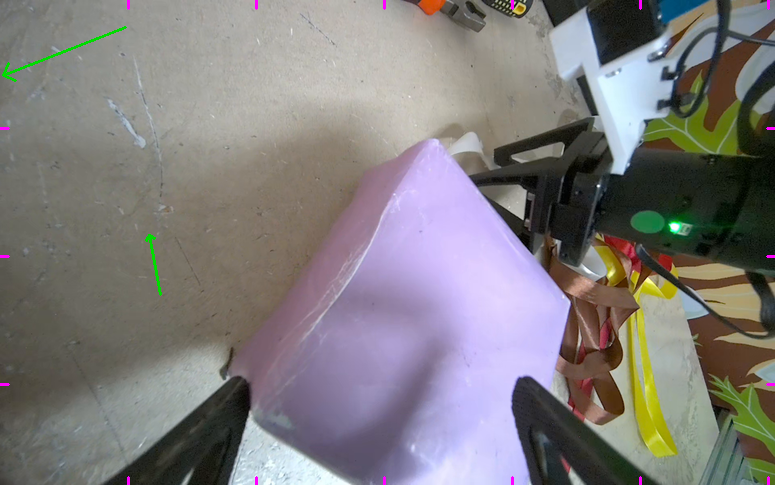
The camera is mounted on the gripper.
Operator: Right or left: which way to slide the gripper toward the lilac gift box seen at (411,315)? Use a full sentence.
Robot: From the hand's current position, the lilac gift box seen at (411,315) is to the right.
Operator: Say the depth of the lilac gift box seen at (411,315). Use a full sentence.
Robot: From where the picture was taken, the lilac gift box seen at (411,315) is about 11.6 centimetres away.
